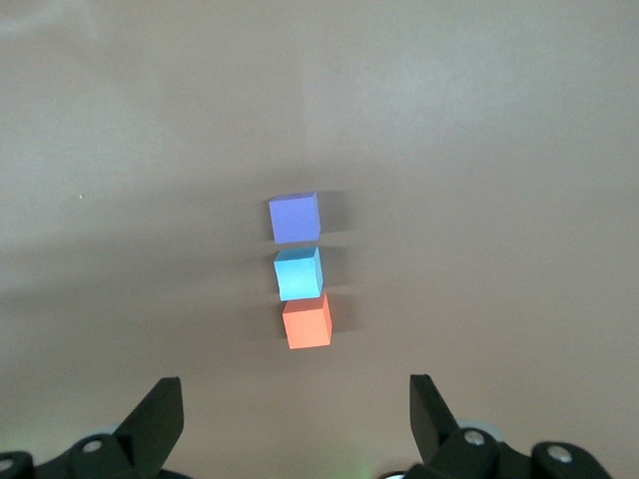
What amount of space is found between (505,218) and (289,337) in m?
0.370

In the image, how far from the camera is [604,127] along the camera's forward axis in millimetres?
522

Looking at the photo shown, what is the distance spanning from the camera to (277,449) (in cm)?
72.4

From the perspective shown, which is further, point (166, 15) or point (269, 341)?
point (269, 341)

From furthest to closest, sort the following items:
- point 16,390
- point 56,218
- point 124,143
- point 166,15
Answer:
1. point 16,390
2. point 56,218
3. point 124,143
4. point 166,15

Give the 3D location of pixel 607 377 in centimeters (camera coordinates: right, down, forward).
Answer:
(46.8, 22.4, 62.7)

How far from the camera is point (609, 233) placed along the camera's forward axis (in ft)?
1.841

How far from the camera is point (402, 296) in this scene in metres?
0.617

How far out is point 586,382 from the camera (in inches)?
24.88

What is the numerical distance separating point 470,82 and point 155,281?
572 mm

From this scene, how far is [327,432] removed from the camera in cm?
70.3

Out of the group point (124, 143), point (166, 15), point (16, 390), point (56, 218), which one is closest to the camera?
point (166, 15)

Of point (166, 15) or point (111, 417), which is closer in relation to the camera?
point (166, 15)

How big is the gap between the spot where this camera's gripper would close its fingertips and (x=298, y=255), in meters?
0.410

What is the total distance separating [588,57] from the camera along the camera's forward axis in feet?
1.641

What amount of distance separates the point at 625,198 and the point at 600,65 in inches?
7.38

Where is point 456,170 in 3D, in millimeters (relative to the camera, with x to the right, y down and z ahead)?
(194, -102, 555)

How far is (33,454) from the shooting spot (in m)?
0.775

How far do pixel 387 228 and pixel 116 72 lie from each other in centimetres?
45.8

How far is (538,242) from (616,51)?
0.875 ft

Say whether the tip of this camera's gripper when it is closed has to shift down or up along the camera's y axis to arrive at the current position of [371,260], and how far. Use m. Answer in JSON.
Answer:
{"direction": "up", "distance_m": 0.029}

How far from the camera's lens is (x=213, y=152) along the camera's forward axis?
1.890ft

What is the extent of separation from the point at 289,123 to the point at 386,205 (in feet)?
0.611

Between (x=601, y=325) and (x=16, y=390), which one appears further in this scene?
(x=16, y=390)

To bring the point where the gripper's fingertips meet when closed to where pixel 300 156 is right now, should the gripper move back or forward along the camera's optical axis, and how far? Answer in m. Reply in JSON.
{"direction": "forward", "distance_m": 0.403}

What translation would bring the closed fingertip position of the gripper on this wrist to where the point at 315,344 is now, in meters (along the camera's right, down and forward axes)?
(0.000, 0.098, 0.425)

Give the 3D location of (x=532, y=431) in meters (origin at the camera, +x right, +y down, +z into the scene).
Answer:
(0.367, 0.332, 0.667)
